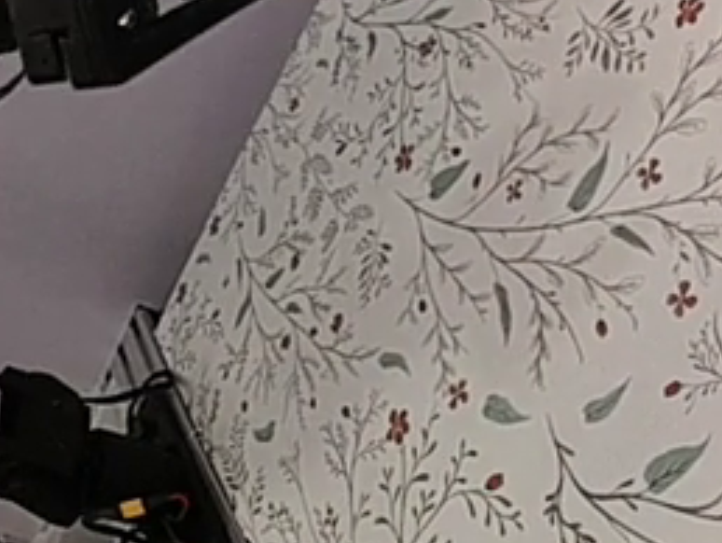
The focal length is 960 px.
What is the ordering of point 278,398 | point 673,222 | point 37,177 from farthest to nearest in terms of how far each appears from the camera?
point 37,177 → point 278,398 → point 673,222

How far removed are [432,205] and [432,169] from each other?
24mm

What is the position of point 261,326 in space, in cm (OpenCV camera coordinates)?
(-6.7, 3.7, 64.1)

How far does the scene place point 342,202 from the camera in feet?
1.985

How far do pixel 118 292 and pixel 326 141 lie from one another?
0.291m

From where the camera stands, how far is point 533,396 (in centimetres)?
41.3

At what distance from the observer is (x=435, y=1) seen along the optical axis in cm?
58.8

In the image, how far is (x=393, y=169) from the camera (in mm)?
565

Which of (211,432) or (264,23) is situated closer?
(211,432)

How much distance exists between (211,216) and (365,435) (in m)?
0.377

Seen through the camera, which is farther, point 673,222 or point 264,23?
point 264,23

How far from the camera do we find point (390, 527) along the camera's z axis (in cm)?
46.5

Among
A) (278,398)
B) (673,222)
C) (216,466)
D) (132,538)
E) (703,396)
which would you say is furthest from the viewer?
(132,538)

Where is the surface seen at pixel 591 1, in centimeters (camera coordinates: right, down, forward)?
(11.7, -13.6, 46.1)

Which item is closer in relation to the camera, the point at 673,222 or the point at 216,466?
the point at 673,222

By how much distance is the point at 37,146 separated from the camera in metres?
0.755

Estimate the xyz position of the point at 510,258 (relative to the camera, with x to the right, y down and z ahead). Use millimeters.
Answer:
(71, -6, 452)

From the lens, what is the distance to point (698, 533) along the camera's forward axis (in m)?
0.321

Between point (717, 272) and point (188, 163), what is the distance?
0.545m

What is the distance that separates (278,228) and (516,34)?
0.239 metres

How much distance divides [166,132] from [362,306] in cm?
32.0

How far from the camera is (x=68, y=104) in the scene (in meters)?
0.752

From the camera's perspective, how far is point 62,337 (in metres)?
0.838
